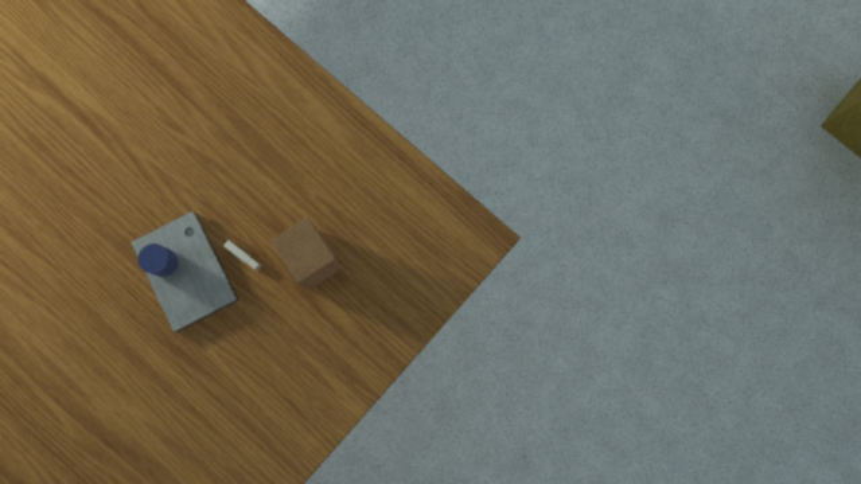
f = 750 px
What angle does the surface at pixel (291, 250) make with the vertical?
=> Roughly 90°
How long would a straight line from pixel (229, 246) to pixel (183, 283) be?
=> Roughly 8 centimeters
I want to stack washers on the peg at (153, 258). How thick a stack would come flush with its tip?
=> Roughly 4 centimeters
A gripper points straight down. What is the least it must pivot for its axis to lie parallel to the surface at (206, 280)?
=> Roughly 90°
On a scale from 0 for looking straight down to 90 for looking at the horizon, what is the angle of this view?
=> Roughly 10°
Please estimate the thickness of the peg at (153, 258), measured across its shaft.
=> Roughly 4 centimeters
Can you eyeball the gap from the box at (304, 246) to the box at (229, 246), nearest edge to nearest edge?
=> Roughly 4 centimeters
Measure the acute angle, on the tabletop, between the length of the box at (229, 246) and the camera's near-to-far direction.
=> Roughly 54°
